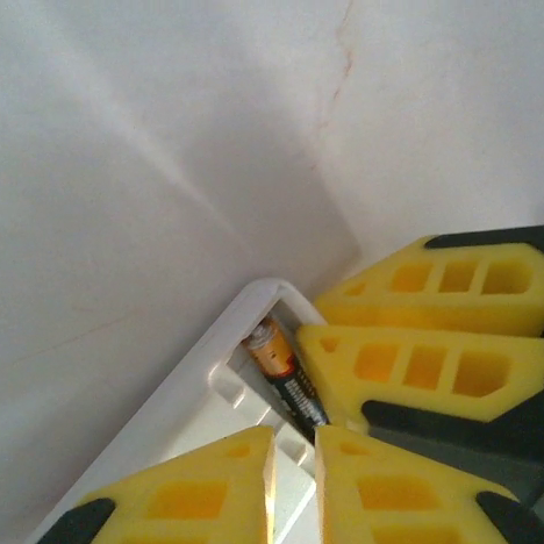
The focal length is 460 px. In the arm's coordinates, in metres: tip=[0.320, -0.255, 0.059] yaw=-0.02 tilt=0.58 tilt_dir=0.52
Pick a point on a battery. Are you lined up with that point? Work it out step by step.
Battery: at (267, 345)
Where the gripper would land: (251, 408)
Error right in the image ≈ 0.005 m
Error up in the image ≈ 0.015 m
Image right, in the arm's axes = (cos(yaw), sin(yaw)) = (cos(-0.02), sin(-0.02)) = (1.000, -0.020)
Image up, in the arm's axes = (-sin(yaw), cos(yaw)) = (0.020, 1.000)
Move = error right × image right + error up × image up = 0.005 × (1.000, -0.020) + 0.015 × (0.020, 1.000) = (0.005, 0.015) m
Target = tip + move = (0.320, -0.255) + (0.005, 0.015) = (0.325, -0.240) m
Distance to move = √(0.005² + 0.015²) = 0.016 m
Lined up (within 0.02 m)? 0.016 < 0.02, so yes
